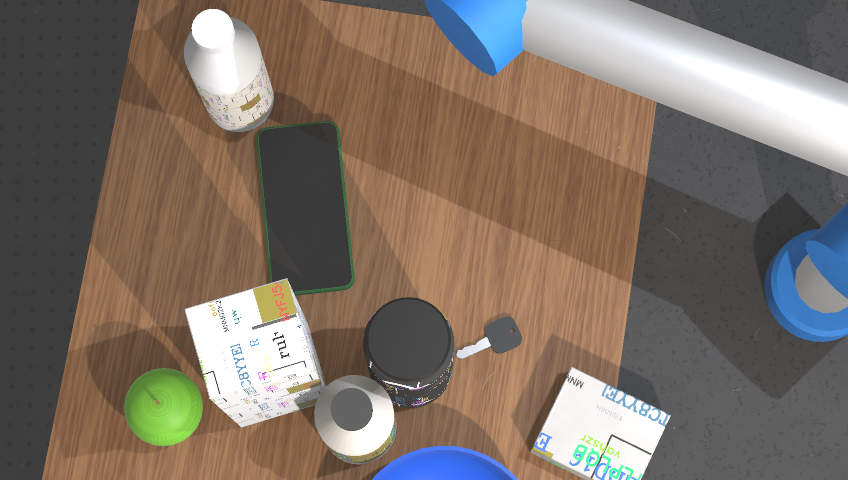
est. distance the key at <496, 338> to the box at <256, 353>	0.3 m
the surface at <411, 333> depth from viewpoint	1.2 m
nearer to lens (the phone at <305, 207> / the box at <256, 353>)	the box
the bottle at <355, 419> to the phone at <305, 207> straight line	0.2 m
d(the surface at <203, 99>, the surface at <389, 434>)	0.3 m
range to the surface at <389, 434>	1.3 m
